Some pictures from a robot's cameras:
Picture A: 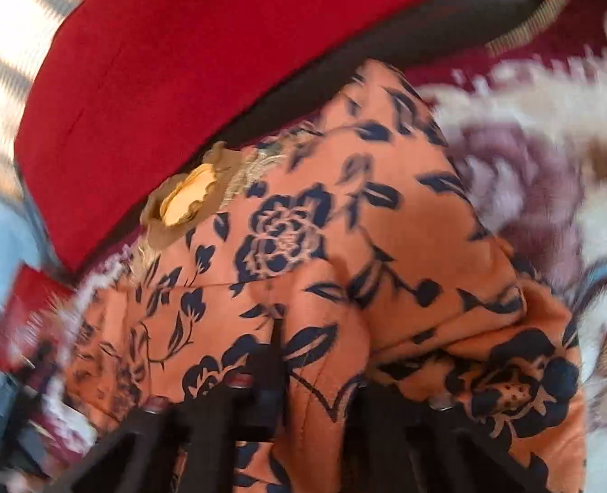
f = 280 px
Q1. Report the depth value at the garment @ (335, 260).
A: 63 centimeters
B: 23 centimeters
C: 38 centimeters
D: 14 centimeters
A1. D

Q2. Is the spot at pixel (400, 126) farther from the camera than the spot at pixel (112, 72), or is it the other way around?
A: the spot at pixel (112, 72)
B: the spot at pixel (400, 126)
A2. A

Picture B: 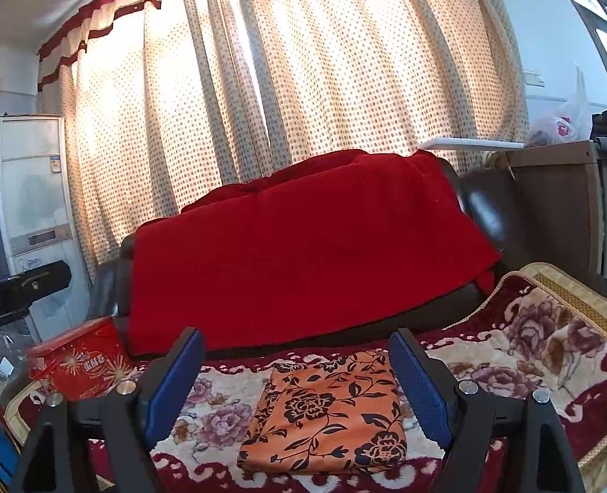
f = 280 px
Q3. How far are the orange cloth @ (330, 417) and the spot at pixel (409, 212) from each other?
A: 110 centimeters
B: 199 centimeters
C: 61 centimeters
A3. C

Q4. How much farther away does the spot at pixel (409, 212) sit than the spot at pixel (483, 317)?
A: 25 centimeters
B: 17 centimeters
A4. B

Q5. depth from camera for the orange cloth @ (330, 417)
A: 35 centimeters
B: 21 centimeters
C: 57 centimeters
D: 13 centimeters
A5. A

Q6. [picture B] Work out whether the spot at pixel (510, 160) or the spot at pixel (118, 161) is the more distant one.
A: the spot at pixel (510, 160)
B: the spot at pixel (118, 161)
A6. B

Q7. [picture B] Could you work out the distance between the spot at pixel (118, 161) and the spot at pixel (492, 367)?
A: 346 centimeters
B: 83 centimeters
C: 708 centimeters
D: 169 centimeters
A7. D

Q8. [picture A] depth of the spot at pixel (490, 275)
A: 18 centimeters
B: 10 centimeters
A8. B

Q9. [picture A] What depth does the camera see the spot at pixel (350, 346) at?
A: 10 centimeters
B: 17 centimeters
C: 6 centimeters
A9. A

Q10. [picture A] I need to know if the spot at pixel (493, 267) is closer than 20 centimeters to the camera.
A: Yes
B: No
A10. A

